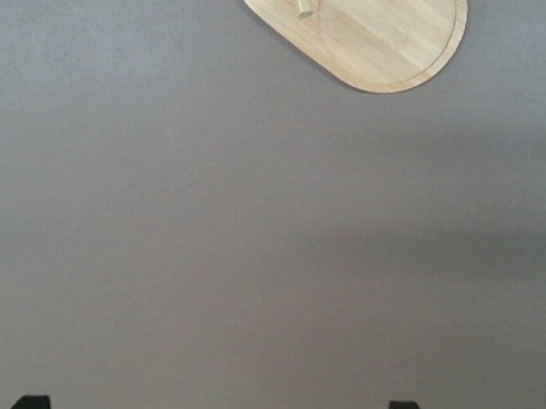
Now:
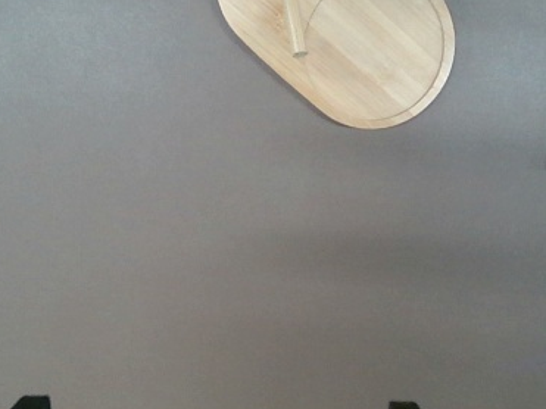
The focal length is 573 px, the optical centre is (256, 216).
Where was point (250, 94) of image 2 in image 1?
[270, 68]
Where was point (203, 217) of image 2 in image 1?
[233, 189]
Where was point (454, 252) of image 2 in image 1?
[481, 210]
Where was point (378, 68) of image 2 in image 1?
[393, 32]
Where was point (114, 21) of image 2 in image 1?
[137, 8]
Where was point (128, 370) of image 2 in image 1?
[171, 340]
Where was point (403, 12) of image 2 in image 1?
out of view
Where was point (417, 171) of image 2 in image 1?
[438, 131]
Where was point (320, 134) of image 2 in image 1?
[340, 102]
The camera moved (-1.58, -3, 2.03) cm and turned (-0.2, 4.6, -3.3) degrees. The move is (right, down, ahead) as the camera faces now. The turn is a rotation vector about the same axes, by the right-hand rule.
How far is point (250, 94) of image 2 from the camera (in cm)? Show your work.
In image 1: (270, 68)
Lens distortion: small
With the camera's turn undone = (270, 68) rotated by (0.2, -4.6, 3.3) degrees = (233, 65)
Shift in y = 65 - 94 = -29 px
Pixels from centre = 65 - 216 = -151 px
Depth = (focal length * move down - pixels from centre * move ahead) / shift = (573 * (-3) - (-151) * 2.03) / (-29) = (-1719 - (-306.53)) / (-29) = -1412.47 / (-29) = 48.7 cm
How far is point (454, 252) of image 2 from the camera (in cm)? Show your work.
In image 1: (481, 210)
Lens distortion: small
With the camera's turn undone = (481, 210) rotated by (0.2, -4.6, 3.3) degrees = (429, 219)
Shift in y = 219 - 252 = -33 px
Pixels from centre = 219 - 216 = 3 px
Depth = (focal length * move down - pixels from centre * move ahead) / shift = (573 * (-3) - 3 * 2.03) / (-33) = (-1719 - 6.09) / (-33) = -1725.09 / (-33) = 52.3 cm
